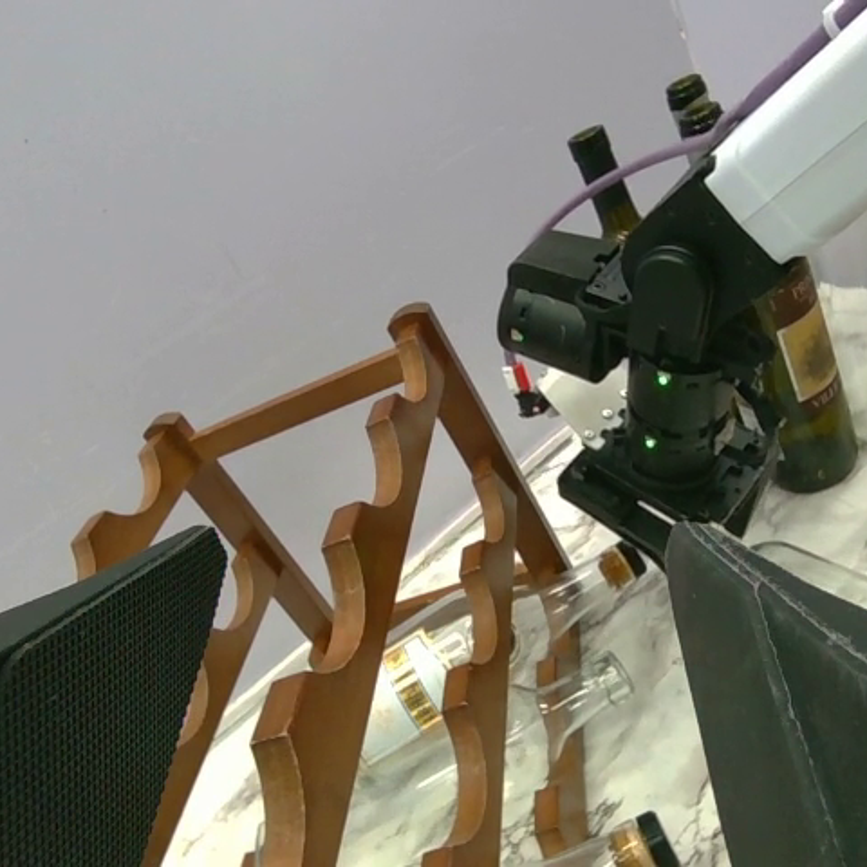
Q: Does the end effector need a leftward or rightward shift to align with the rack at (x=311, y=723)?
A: Looks like left.
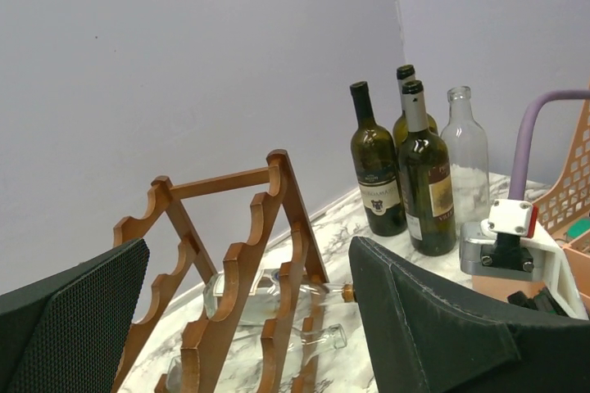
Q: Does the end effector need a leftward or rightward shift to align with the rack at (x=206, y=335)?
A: Looks like left.
